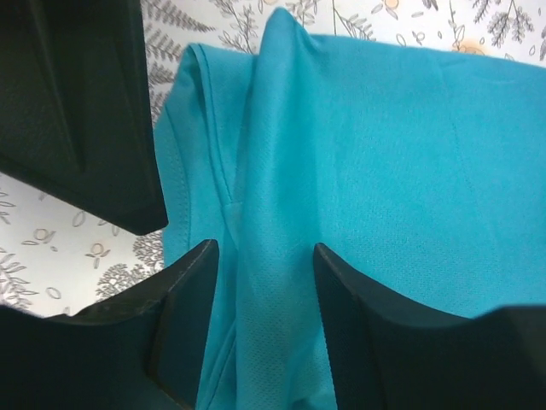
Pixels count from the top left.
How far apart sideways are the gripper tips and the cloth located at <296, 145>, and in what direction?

1.6 centimetres right.

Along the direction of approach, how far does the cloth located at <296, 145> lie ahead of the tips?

4.4 centimetres.

